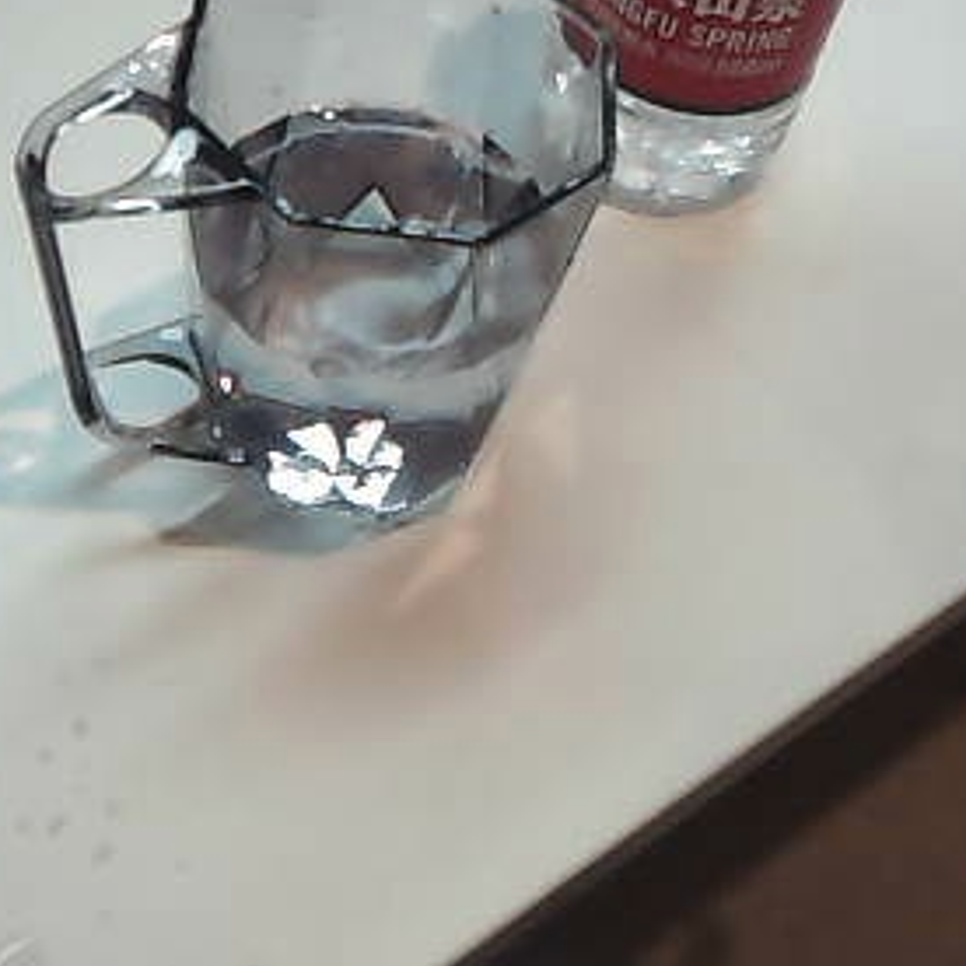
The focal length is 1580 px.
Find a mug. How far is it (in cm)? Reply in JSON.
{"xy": [379, 106], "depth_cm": 33.2}
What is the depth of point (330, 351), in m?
0.30
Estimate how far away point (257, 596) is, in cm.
33.5
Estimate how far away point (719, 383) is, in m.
0.38
